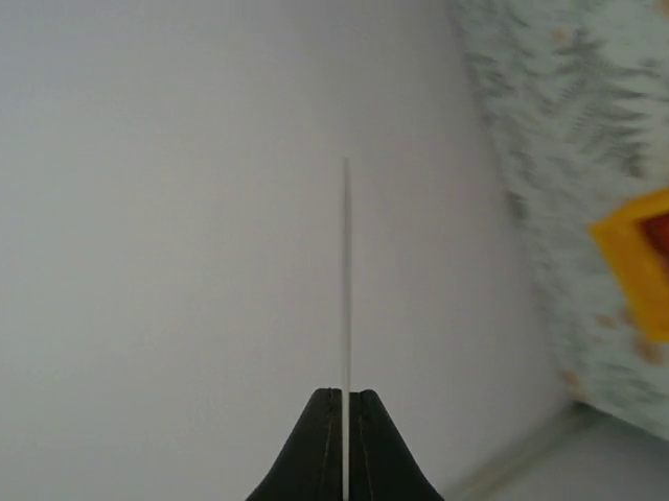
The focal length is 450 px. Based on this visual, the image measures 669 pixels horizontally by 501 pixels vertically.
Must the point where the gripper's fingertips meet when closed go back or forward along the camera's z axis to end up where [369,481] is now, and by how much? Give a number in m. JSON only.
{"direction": "back", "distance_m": 0.036}

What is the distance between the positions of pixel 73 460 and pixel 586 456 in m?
0.628

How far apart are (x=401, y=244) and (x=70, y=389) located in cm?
39.9

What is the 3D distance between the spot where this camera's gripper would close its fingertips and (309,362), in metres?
0.456

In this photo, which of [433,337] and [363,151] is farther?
[433,337]

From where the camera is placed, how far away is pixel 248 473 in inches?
20.62

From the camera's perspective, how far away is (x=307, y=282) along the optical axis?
531mm

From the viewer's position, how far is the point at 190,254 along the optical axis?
0.487m

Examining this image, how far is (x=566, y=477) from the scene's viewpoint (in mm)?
581

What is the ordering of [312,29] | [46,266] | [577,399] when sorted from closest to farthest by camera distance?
[46,266]
[312,29]
[577,399]

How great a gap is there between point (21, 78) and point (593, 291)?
25.89 inches

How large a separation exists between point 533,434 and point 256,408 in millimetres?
409

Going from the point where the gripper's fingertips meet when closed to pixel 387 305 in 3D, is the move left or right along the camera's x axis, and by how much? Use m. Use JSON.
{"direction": "right", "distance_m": 0.064}

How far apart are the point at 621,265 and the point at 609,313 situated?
158 mm

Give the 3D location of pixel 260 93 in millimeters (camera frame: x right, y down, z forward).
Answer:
(-81, -174, 501)

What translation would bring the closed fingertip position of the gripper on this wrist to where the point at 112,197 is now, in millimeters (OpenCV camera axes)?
(-228, -88, 364)

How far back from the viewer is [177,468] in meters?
0.496

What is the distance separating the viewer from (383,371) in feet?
1.875

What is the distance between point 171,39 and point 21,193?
0.702 ft

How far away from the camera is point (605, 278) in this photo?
0.518 metres

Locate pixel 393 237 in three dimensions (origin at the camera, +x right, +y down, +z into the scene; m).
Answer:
(0.074, -0.016, 0.565)

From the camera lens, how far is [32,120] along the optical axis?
0.432 metres

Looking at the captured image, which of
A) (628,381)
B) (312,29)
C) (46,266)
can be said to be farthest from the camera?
(628,381)

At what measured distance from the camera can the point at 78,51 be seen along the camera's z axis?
441 millimetres

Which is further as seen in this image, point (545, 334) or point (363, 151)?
point (545, 334)

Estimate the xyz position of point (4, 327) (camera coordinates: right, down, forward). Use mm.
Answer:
(-319, 74, 436)
